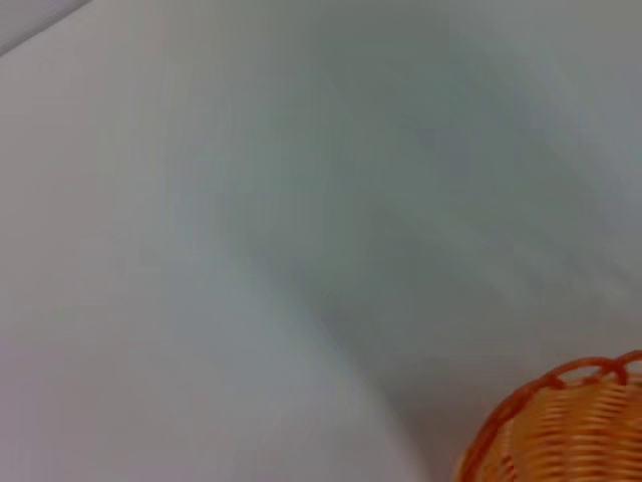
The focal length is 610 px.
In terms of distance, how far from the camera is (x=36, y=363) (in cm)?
25.1

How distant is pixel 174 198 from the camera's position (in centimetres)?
27.6

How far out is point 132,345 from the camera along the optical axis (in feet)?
0.84

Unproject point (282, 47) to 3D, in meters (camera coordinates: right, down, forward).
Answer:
(-0.016, -0.097, 0.303)

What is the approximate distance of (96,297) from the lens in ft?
0.85

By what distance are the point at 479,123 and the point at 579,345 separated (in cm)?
11.4

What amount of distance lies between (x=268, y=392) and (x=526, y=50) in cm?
21.3

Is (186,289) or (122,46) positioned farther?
(122,46)

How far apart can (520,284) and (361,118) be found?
0.351ft

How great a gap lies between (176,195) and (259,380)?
0.297 feet

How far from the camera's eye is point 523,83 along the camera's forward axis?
30.9 centimetres

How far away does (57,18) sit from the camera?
0.962 ft

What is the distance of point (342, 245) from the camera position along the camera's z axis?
276 mm

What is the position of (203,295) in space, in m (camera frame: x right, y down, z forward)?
(-0.048, 0.022, 0.264)

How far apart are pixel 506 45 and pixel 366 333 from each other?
16.6cm

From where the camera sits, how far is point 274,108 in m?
0.29

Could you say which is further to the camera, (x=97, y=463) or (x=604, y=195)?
(x=604, y=195)

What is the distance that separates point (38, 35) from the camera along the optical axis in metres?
0.29

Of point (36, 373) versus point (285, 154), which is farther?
point (285, 154)

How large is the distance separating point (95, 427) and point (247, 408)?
6.0 centimetres

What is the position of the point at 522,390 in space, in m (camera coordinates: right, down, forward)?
(0.089, 0.062, 0.263)
